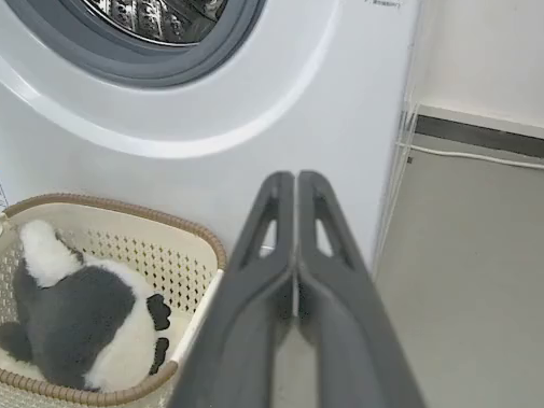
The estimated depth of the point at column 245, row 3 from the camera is 46.6cm.
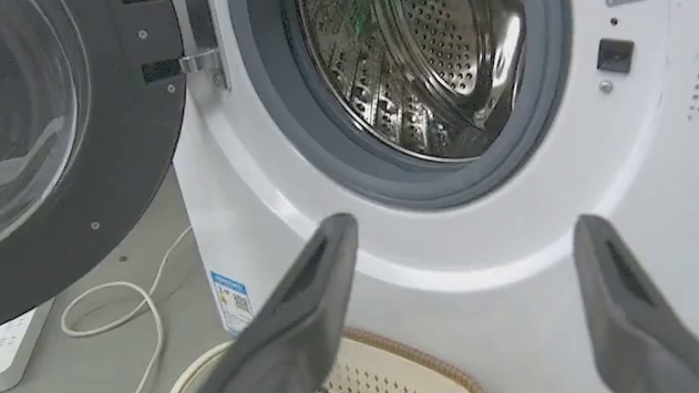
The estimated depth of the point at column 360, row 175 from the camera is 54.9cm.
